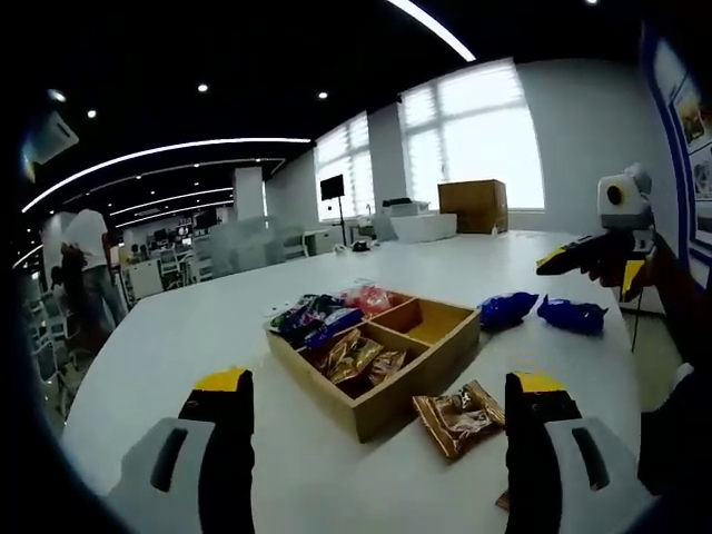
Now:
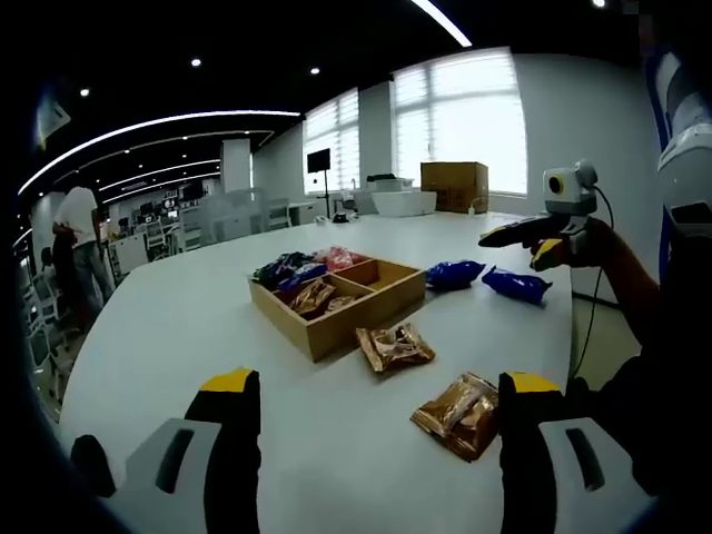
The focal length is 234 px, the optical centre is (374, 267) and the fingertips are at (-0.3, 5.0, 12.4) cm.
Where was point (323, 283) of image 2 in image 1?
[361, 337]
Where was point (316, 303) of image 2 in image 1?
[357, 365]
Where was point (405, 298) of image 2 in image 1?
[461, 346]
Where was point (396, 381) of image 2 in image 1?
[470, 460]
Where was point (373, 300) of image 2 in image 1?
[430, 359]
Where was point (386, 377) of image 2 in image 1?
[457, 458]
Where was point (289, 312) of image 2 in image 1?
[326, 384]
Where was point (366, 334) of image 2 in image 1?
[427, 404]
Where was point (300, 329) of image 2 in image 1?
[344, 409]
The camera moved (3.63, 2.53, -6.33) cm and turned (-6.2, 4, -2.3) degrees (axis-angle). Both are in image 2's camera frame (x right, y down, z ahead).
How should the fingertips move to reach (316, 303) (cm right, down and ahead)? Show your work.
In image 1: (357, 365)
Lens distortion: too large to triangulate
Estimated depth ~ 27.3 cm
Right of the camera ~ -6.9 cm
Down from the camera ~ 4.3 cm
From the fingertips = (right, down, depth) - fingertips = (-6.9, 4.3, 27.3) - (-0.3, 5.0, 12.4) = (-6.6, -0.7, 14.9) cm
Would closing now pinch that exact spot? no
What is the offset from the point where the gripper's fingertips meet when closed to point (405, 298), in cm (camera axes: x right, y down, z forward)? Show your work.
In image 1: (461, 346)
Lens distortion: too large to triangulate
Estimated depth ~ 32.3 cm
Right of the camera ~ 4.4 cm
Down from the camera ~ 4.4 cm
From the fingertips = (right, down, depth) - fingertips = (4.4, 4.4, 32.3) - (-0.3, 5.0, 12.4) = (4.7, -0.6, 19.9) cm
Would closing now pinch that exact spot? no
